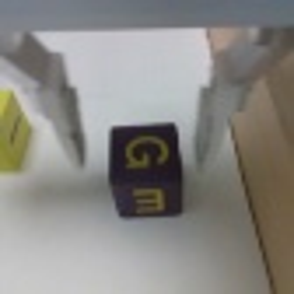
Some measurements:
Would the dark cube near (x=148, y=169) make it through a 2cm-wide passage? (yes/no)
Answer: no
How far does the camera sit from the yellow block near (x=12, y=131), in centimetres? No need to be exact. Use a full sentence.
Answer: Measured from the camera, the yellow block near (x=12, y=131) is 22cm away.
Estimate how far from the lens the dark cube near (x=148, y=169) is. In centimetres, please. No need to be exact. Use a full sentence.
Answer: The dark cube near (x=148, y=169) sits 18cm from the camera.
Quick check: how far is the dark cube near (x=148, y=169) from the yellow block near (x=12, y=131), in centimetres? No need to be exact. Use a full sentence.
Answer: Measured point to point, the dark cube near (x=148, y=169) and the yellow block near (x=12, y=131) are 9cm apart.
